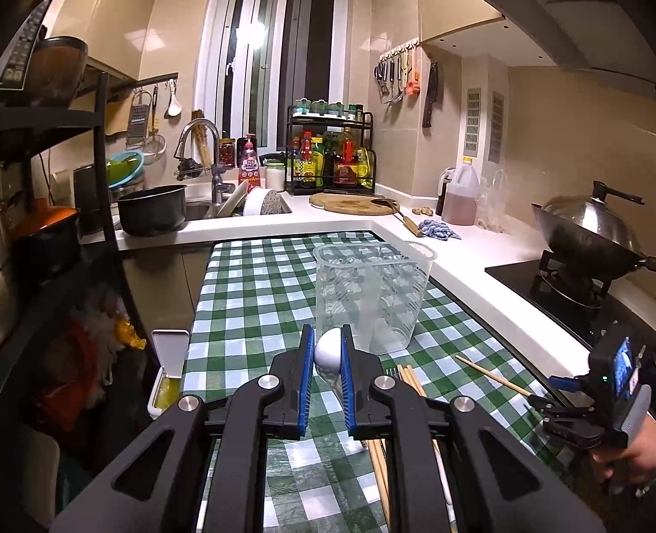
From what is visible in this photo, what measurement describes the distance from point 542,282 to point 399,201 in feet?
2.18

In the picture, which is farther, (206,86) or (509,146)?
(206,86)

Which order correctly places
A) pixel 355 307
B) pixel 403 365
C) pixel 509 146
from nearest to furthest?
1. pixel 355 307
2. pixel 403 365
3. pixel 509 146

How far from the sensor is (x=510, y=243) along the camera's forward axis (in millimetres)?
709

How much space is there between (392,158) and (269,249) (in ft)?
2.27

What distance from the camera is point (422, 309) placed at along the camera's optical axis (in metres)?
0.46

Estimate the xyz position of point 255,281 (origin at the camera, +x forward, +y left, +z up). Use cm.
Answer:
(52.2, 14.8, -3.1)

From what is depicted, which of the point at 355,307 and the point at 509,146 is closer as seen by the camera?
the point at 355,307

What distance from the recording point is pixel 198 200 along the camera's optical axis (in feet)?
3.47

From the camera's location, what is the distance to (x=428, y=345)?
36.8 centimetres

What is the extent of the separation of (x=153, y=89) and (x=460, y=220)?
57.66 inches

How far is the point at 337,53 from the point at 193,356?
1.49 metres

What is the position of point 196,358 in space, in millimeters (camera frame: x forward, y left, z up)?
(318, 185, -129)

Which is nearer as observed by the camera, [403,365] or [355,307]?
[355,307]

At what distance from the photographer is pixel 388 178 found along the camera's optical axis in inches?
42.51

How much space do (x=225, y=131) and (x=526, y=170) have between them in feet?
4.56

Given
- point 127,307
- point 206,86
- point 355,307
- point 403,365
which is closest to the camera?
point 355,307

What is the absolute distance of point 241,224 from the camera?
70.8 centimetres

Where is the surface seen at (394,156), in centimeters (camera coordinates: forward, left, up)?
(101.2, -28.1, 46.9)

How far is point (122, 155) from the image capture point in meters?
0.84

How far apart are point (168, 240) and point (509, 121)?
4.235 ft

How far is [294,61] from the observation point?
3.407ft

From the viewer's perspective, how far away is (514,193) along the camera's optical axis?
0.81 meters
